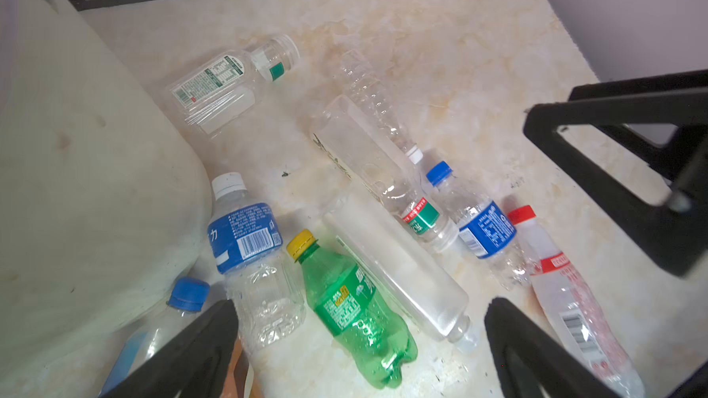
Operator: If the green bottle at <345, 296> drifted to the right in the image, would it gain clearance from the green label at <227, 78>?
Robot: yes
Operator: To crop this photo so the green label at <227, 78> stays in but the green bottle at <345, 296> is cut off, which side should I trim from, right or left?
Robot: right
